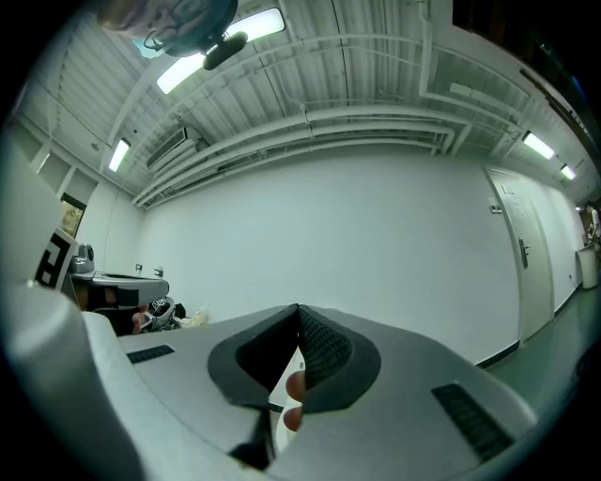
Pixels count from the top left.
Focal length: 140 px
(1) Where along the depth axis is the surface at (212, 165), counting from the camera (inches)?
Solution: That's 65 in.
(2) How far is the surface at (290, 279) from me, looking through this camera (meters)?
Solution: Around 1.08 m.
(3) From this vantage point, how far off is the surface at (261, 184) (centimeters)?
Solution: Maybe 157 cm.
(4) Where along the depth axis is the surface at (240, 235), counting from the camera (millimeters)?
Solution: Somewhere near 1377 mm.
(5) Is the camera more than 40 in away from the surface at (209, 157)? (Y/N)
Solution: Y.
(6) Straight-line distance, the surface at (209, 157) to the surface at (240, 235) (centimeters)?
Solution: Around 122 cm, point to point.
